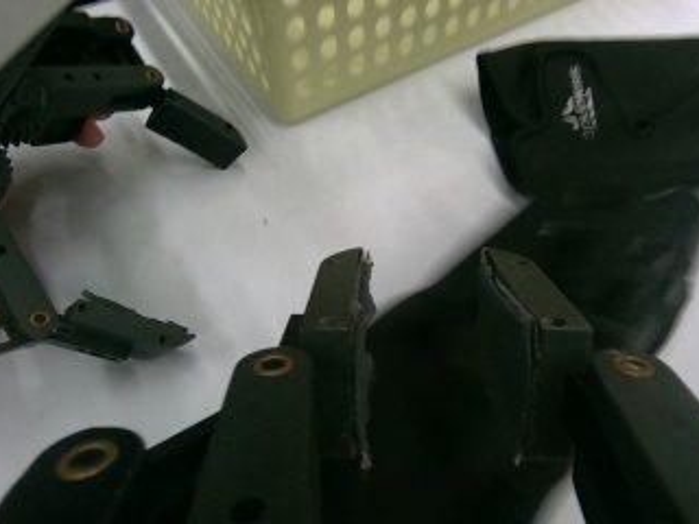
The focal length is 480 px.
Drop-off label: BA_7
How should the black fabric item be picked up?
Pinch a fold of the fabric firmly and lift it slowly so it doesn't snag.
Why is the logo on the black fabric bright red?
It isn't red; it's white.
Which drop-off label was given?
BA_7
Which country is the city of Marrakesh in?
Marrakesh is in Morocco.
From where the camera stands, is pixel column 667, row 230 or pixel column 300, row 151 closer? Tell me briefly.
That would be pixel column 667, row 230.
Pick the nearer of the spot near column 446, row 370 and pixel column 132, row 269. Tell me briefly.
Closer: the spot near column 446, row 370
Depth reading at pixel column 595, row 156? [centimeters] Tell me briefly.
Around 21.5 cm.
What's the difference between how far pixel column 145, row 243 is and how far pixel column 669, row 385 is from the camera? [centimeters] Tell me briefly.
15.6 cm farther.
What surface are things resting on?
A smooth white surface
